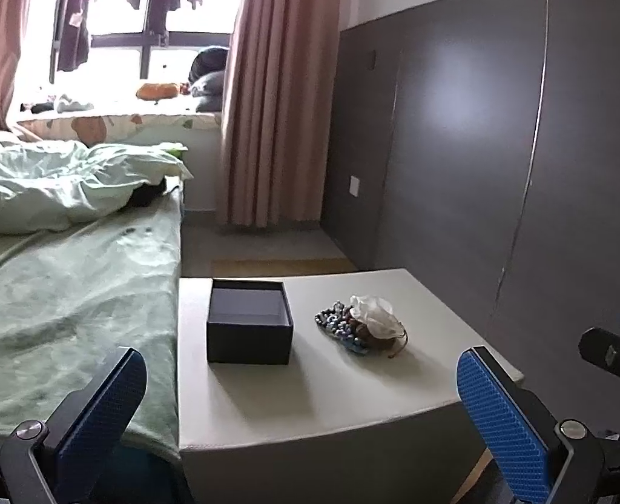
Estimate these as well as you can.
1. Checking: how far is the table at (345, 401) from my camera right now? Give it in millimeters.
392 millimeters.
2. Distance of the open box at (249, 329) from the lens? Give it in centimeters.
41.9 centimeters.
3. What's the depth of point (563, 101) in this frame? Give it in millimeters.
651 millimeters.
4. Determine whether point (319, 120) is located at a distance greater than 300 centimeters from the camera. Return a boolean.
False
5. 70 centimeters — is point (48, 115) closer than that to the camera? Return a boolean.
False
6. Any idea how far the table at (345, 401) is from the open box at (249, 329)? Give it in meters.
0.136 meters.
